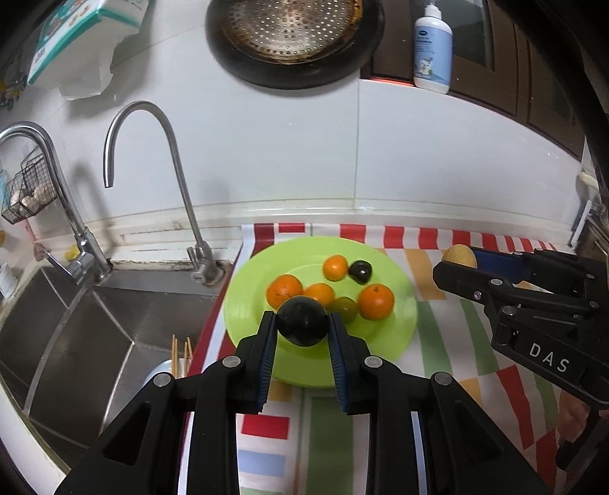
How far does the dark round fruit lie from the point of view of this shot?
approximately 11.1 cm
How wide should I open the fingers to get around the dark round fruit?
approximately 2.8 cm
